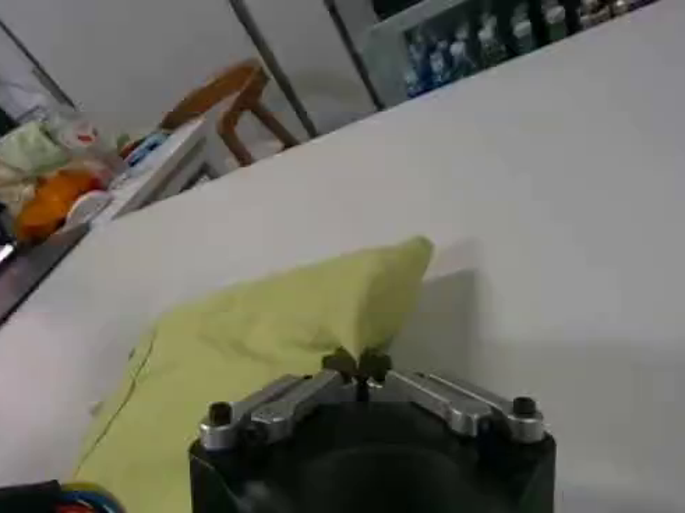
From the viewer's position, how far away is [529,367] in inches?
8.36

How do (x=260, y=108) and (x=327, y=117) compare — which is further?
(x=327, y=117)

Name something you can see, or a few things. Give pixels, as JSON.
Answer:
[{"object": "shirt", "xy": [269, 335]}]

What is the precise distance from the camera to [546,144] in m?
0.332

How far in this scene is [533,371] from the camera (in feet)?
0.688

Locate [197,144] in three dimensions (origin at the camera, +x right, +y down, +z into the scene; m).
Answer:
(-0.338, -0.261, 1.081)

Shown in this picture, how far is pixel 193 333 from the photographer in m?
0.371

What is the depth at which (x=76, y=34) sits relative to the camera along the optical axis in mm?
2160

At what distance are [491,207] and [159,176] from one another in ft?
2.733

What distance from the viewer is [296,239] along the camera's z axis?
16.66 inches

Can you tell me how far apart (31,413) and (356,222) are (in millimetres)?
368

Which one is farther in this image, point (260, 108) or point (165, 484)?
point (260, 108)

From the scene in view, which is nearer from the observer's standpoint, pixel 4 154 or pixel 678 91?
pixel 678 91

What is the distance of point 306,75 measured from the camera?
1.954m

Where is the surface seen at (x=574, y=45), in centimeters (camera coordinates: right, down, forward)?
(21.1, -19.2, 41.9)

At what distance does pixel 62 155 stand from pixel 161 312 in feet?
2.619

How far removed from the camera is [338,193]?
446mm

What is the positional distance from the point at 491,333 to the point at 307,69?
1.890 meters
